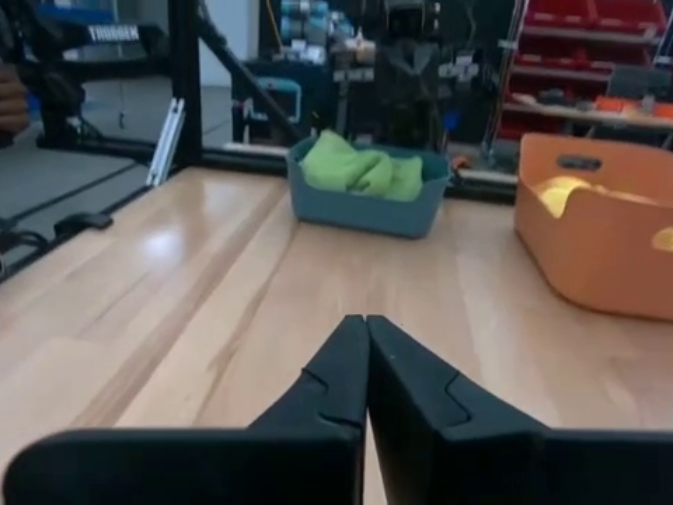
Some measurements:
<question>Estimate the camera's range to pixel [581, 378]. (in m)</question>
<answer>I'd estimate 0.352 m.</answer>
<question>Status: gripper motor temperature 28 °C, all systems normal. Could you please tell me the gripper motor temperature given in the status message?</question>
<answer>28 °C</answer>
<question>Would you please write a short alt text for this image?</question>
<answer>Black robot gripper above a wooden table with two fabric-holding bins in a workshop.</answer>
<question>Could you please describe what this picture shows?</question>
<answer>A black gripper points over a light wooden table that holds a blue-grey bin with green cloth and an orange bin with something yellow inside, with workshop equipment and red shelving bins behind.</answer>
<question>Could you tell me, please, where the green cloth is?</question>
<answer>The green cloth is in the blue-grey bin.</answer>
